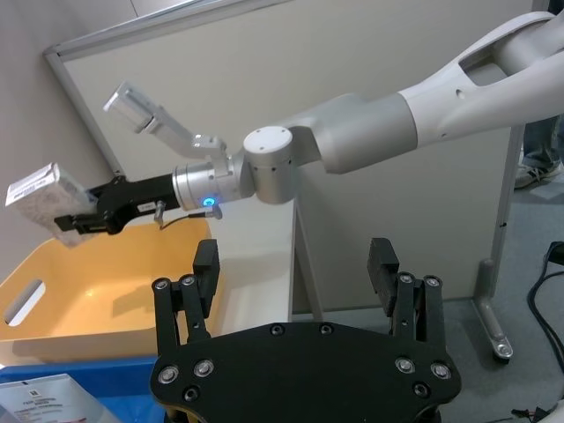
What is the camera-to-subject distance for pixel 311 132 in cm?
41.7

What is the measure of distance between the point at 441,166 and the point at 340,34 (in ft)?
1.50

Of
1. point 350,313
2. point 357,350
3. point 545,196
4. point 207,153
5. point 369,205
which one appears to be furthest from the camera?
point 545,196

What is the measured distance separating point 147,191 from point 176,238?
175 mm

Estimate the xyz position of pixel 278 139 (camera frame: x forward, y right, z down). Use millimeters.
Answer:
(392, -2, -82)

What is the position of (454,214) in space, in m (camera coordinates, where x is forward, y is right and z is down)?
(1.053, 0.529, 0.008)

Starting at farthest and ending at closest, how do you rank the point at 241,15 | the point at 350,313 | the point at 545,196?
1. the point at 545,196
2. the point at 350,313
3. the point at 241,15

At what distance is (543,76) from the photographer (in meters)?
0.33

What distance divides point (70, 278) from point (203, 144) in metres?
0.41

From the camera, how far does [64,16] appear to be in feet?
2.79

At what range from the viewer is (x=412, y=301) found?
0.461 ft

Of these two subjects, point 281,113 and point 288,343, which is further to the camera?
point 281,113

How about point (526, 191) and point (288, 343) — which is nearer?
point (288, 343)

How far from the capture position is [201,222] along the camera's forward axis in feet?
1.77

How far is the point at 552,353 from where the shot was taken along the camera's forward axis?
3.724 ft

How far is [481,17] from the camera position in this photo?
2.367 feet

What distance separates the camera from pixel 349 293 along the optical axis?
1293mm

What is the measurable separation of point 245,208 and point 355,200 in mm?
383

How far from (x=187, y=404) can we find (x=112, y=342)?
13.97 inches

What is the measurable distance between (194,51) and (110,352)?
639mm

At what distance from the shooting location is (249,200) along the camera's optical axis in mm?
819

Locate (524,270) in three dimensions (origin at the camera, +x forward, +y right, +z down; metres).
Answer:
(1.438, 1.022, 0.248)

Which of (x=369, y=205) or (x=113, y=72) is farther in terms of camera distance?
(x=369, y=205)
